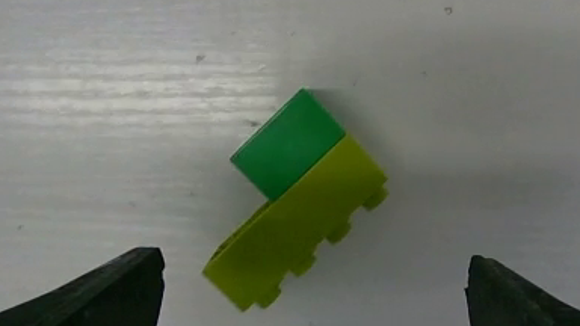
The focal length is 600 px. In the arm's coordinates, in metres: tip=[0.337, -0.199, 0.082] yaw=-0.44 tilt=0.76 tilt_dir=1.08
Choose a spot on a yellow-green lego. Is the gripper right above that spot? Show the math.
Yellow-green lego: at (272, 246)
Going straight down, the gripper lands at: (310, 238)
Error right in the image ≈ -0.011 m
Error up in the image ≈ -0.003 m
Image right, in the arm's axes = (cos(yaw), sin(yaw)) = (cos(-0.44), sin(-0.44)) = (0.905, -0.426)
Image up, in the arm's axes = (-sin(yaw), cos(yaw)) = (0.426, 0.905)
Move = error right × image right + error up × image up = -0.011 × (0.905, -0.426) + (-0.003) × (0.426, 0.905) = (-0.011, 0.002) m
Goal = tip + move = (0.337, -0.199) + (-0.011, 0.002) = (0.326, -0.197) m
Length of the move = √((-0.011)² + 0.002²) = 0.011 m
Lined up (within 0.02 m)? 0.011 < 0.02, so yes
